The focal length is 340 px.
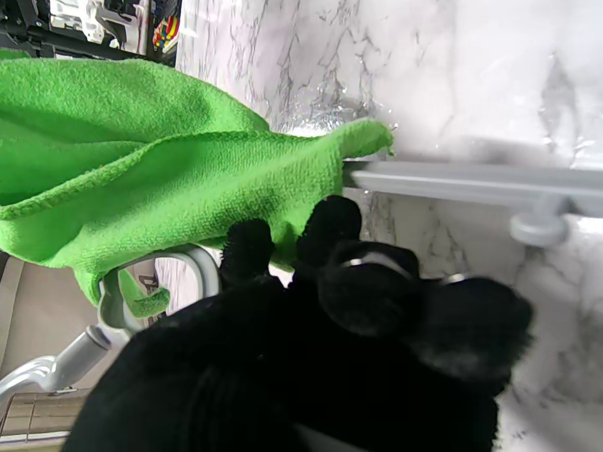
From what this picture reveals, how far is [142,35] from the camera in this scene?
1.26 meters

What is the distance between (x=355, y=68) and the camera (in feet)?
0.82

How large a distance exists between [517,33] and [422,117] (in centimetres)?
5.2

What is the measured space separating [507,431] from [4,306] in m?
0.79

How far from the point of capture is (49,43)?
2.987ft

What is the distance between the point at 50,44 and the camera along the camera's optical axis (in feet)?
3.00

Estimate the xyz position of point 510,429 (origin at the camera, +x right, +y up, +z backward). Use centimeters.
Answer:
(8.9, -8.8, -15.4)

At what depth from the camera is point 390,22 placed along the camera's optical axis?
0.737 ft

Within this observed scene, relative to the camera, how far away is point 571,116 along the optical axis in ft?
0.47

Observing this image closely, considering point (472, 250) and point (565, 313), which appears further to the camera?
point (472, 250)

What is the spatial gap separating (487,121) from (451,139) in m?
0.02

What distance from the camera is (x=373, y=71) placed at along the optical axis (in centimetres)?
23.5

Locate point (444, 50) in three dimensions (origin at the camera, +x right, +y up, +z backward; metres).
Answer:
(0.074, 0.091, -0.193)

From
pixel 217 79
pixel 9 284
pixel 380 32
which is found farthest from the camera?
pixel 9 284

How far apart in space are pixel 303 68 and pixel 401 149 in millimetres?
143

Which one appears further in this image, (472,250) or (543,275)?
(472,250)

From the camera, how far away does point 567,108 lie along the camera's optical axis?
0.15 m

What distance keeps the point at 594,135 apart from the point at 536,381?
3.83 inches

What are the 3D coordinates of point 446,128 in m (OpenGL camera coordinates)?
(0.074, 0.050, -0.188)

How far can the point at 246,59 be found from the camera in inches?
16.22

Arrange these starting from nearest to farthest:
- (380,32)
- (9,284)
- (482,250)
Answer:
(482,250) < (380,32) < (9,284)

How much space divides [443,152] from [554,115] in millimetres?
48
